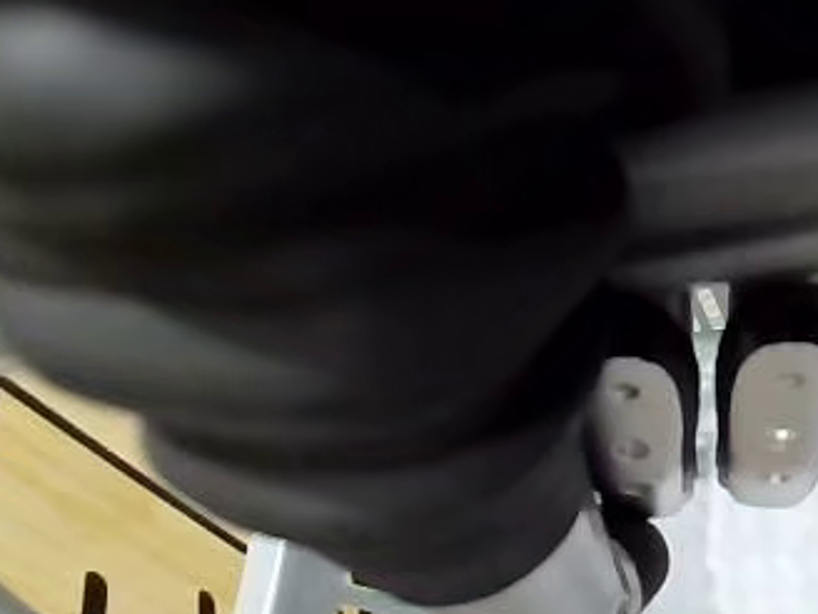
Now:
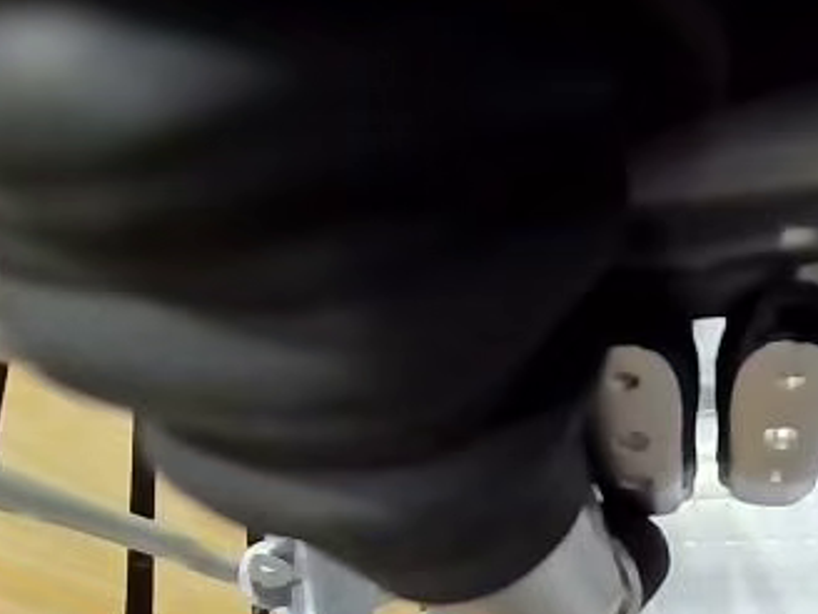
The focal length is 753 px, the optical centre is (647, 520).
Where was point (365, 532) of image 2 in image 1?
on the gripper
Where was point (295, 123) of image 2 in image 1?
on the gripper
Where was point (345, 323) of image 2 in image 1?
on the gripper
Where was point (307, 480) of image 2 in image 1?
on the gripper
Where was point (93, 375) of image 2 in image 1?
on the gripper
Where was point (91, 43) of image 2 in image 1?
on the gripper
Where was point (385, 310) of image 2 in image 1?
on the gripper
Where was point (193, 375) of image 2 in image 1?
on the gripper
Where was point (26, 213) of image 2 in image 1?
on the gripper
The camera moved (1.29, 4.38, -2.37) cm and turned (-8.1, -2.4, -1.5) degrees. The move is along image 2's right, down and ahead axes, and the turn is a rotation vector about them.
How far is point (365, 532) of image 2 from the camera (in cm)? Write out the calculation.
In image 1: it moves with the camera, so can't triangulate
Depth by eye: about 7.2 cm
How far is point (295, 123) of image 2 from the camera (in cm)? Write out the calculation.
In image 1: it moves with the camera, so can't triangulate
Depth by eye: about 4.5 cm
